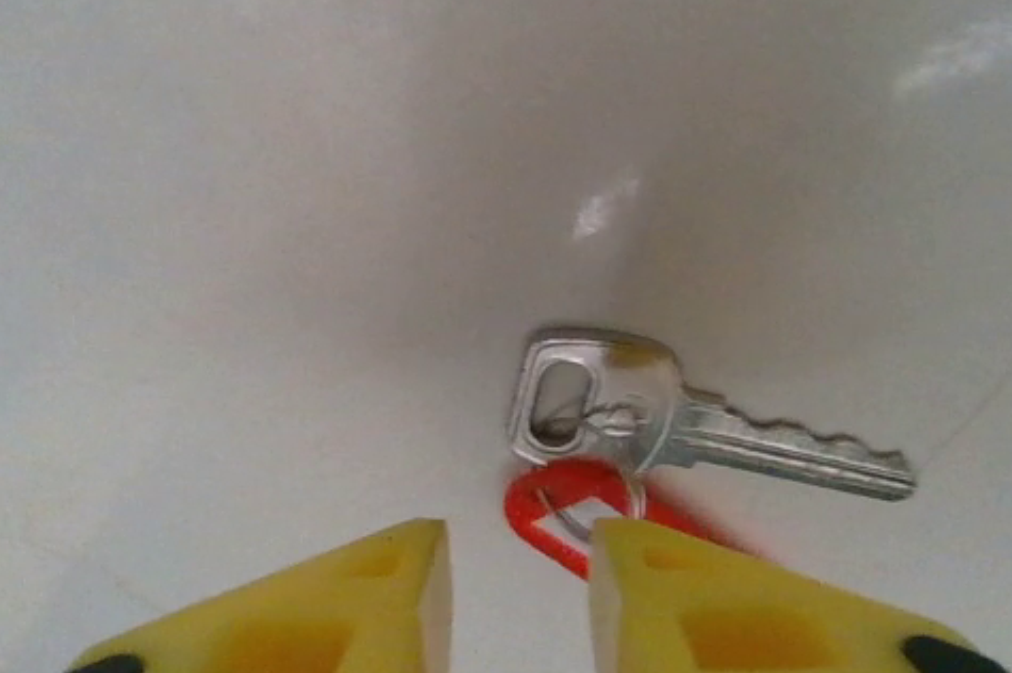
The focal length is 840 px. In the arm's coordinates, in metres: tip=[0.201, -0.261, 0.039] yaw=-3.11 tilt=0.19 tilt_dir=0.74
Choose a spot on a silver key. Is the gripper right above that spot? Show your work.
Silver key: at (599, 395)
Spot straight below the gripper: (539, 419)
Gap right in the image ≈ 0.008 m
Gap up in the image ≈ 0.006 m
Image right, in the arm's axes = (cos(yaw), sin(yaw)) = (cos(-3.11), sin(-3.11)) = (-1.000, -0.032)
Image up, in the arm's axes = (-sin(yaw), cos(yaw)) = (0.032, -1.000)
Move = gap right × image right + gap up × image up = 0.008 × (-1.000, -0.032) + 0.006 × (0.032, -1.000) = (-0.008, -0.006) m
New position = tip + move = (0.201, -0.261) + (-0.008, -0.006) = (0.193, -0.267) m
Length of the move = √((-0.008)² + (-0.006)²) = 0.010 m
Lined up (within 0.02 m)? 0.010 < 0.02, so yes
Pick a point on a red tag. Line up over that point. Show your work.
Red tag: at (584, 490)
Spot straight below the gripper: (539, 419)
Gap right in the image ≈ 0.007 m
Gap up in the image ≈ -0.009 m
Image right, in the arm's axes = (cos(yaw), sin(yaw)) = (cos(-3.11), sin(-3.11)) = (-1.000, -0.032)
Image up, in the arm's axes = (-sin(yaw), cos(yaw)) = (0.032, -1.000)
Move = gap right × image right + gap up × image up = 0.007 × (-1.000, -0.032) + (-0.009) × (0.032, -1.000) = (-0.007, 0.009) m
New position = tip + move = (0.201, -0.261) + (-0.007, 0.009) = (0.194, -0.252) m
Length of the move = √((-0.007)² + 0.009²) = 0.011 m
Lined up already (within 0.02 m)? 0.011 < 0.02, so yes
